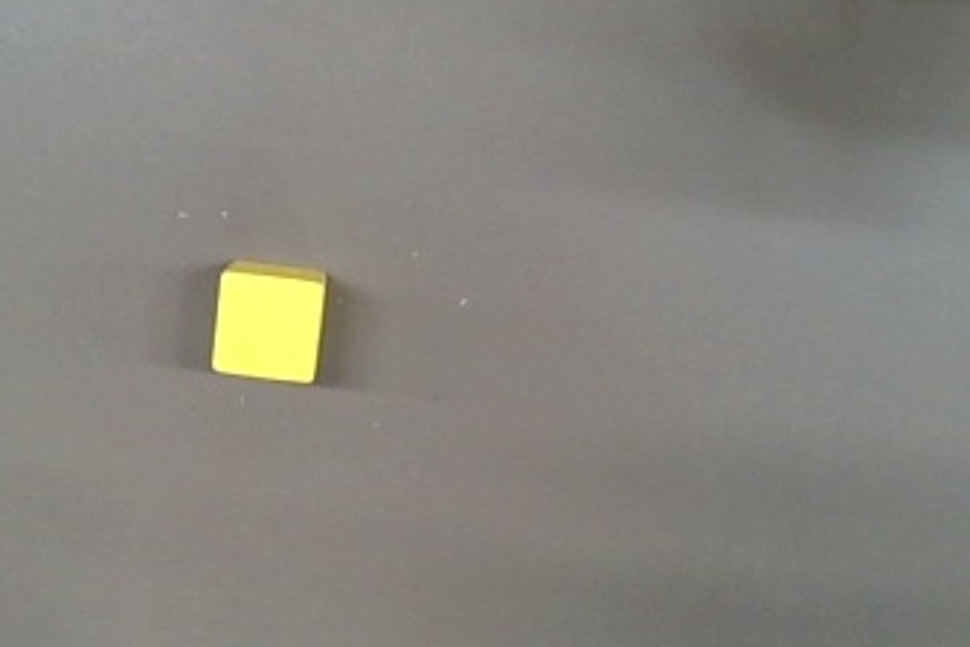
> Give me the depth of the yellow block @ (271, 306). In cm, please. Just the number.
53.9
> how wide would u say the yellow block @ (271, 306) is
In cm, please. Just the number.
4.9
